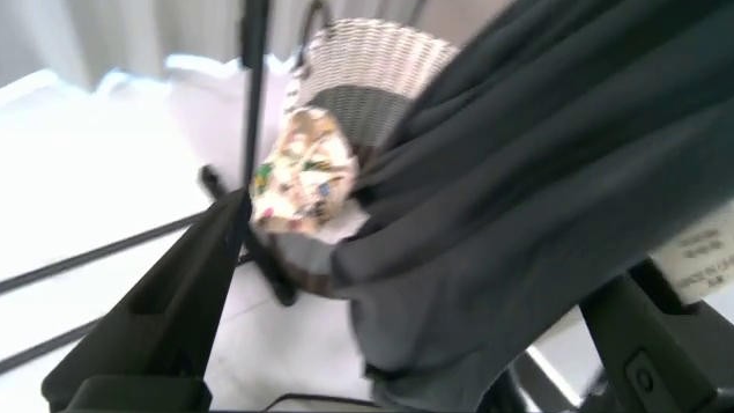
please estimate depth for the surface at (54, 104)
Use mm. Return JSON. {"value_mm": 939}
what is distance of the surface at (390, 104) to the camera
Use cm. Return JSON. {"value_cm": 88.2}
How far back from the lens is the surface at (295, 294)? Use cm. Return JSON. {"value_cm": 80.1}
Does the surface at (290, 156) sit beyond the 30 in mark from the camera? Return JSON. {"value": false}
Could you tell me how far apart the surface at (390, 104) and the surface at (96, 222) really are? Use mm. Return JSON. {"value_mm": 695}
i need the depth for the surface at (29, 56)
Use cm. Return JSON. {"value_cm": 90.7}
